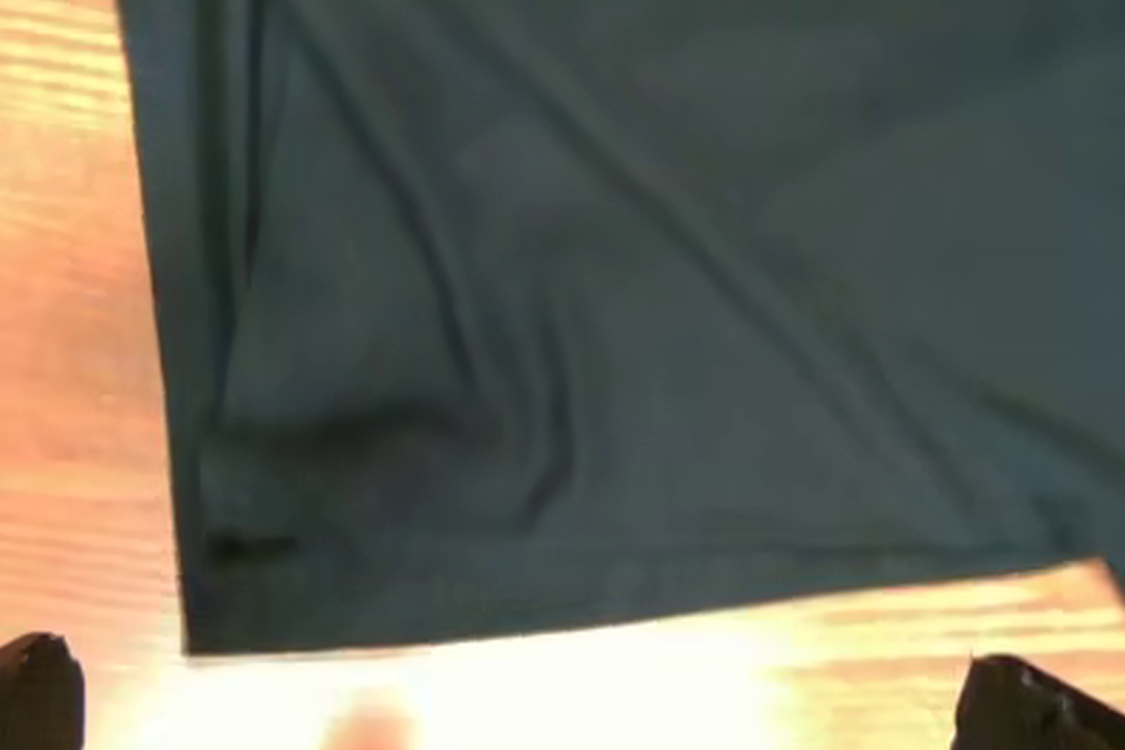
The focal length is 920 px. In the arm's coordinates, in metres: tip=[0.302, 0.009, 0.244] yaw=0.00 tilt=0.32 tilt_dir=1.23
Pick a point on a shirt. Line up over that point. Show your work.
Shirt: pixel (804, 221)
Spot straight below the gripper: (447, 348)
Gap right in the picture ≈ 0.136 m
Gap up in the picture ≈ 0.048 m
Picture right, in the arm's axes = (cos(yaw), sin(yaw)) = (cos(0.00), sin(0.00)) = (1.000, 0.000)
Picture up, in the arm's axes = (-sin(yaw), cos(yaw)) = (0.000, 1.000)
Move = gap right × picture right + gap up × picture up = 0.136 × (1.000, 0.000) + 0.048 × (0.000, 1.000) = (0.136, 0.048) m
Goal = tip + move = (0.302, 0.009) + (0.136, 0.048) = (0.438, 0.057) m
Length of the move = √(0.136² + 0.048²) = 0.144 m
Lined up before moving (within 0.02 m)? 0.144 ≥ 0.02, so no
